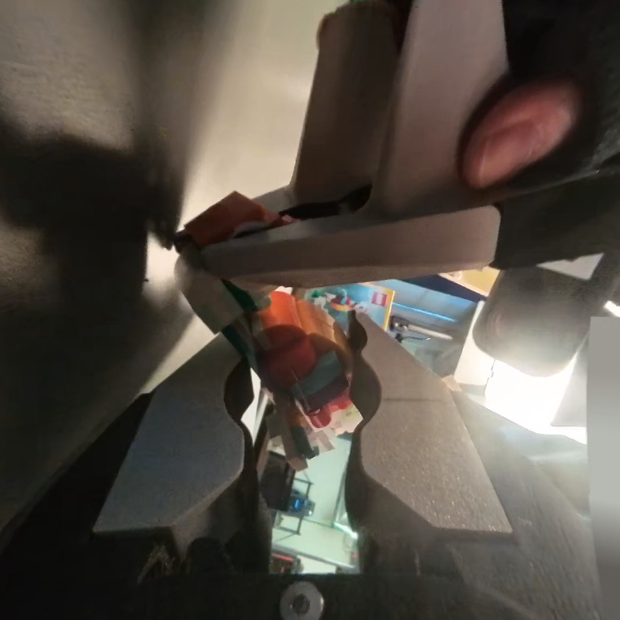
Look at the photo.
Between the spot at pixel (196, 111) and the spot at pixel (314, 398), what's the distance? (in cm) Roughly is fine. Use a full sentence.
The straight-line distance between the spot at pixel (196, 111) and the spot at pixel (314, 398) is 8 cm.
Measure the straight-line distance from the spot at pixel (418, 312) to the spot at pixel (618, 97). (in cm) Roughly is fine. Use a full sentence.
From the spot at pixel (418, 312) to the spot at pixel (618, 97) it is 102 cm.
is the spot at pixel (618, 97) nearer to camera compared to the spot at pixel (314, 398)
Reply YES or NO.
YES
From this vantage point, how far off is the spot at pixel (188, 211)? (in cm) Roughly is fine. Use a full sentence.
Seen from the camera, the spot at pixel (188, 211) lies at a depth of 11 cm.
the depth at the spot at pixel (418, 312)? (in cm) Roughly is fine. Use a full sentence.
From the lens, the spot at pixel (418, 312) is about 107 cm away.
